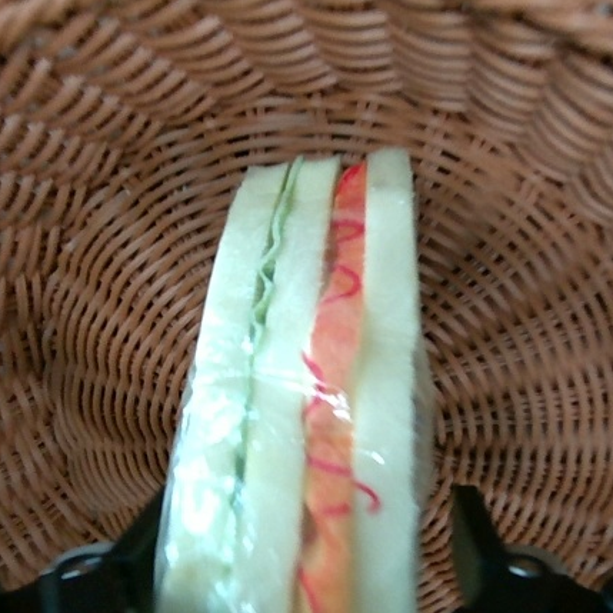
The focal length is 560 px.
1. Gripper fixed: must the reddish-brown woven basket near [592, 259] move left to align with it?
1: No
2: Yes
2
2. To bring the sandwich near [305, 417] to the reddish-brown woven basket near [592, 259], should the robot move it toward the left or the right side of the image?
1: right
2: left
1
3. Using the sandwich near [305, 417] as the baseline, is the reddish-brown woven basket near [592, 259] farther from the camera or closer to it?
1: closer
2: farther
2
4. In the image, should the reddish-brown woven basket near [592, 259] move up or down to reach the sandwich near [305, 417]?
1: down
2: up
1
